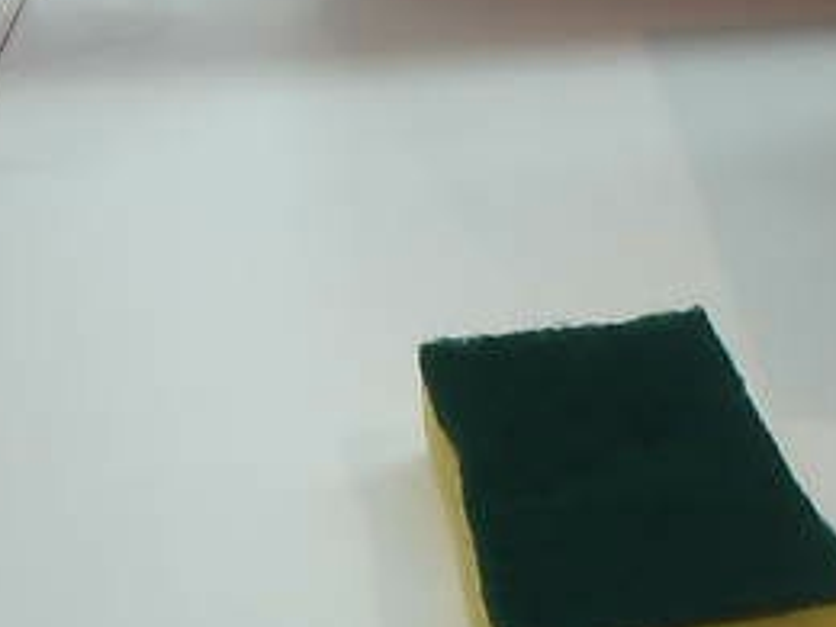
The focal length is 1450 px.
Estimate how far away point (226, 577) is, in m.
0.313
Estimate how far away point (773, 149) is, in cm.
47.6
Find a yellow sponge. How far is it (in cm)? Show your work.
Pixel: (638, 528)
Endpoints: (462, 554), (803, 488)
Size in the image = √((803 − 462)² + (554 − 488)²) = 347 px
True size ≈ 6.9 cm
Depth = focal length × true size / size in the image = 1450 × 6.9 / 347 = 28.8 cm
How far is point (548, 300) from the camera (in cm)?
40.3
